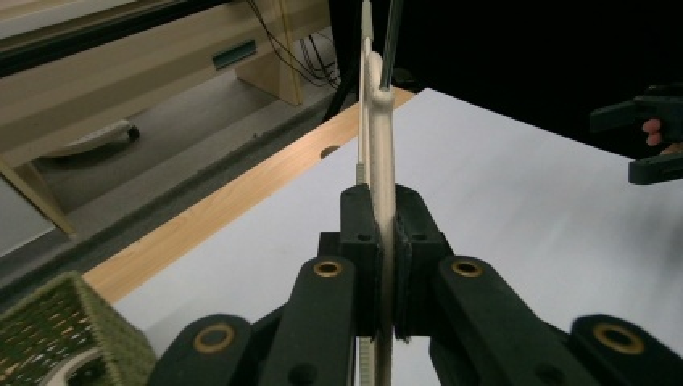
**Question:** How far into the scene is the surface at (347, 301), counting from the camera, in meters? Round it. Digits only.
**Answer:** 0.06

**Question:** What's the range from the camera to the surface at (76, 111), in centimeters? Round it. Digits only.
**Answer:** 119

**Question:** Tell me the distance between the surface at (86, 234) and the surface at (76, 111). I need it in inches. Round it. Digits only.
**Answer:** 18

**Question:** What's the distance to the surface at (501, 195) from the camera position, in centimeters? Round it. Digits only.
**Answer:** 48

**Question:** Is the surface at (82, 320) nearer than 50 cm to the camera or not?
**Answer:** yes

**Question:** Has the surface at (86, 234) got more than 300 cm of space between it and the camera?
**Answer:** no

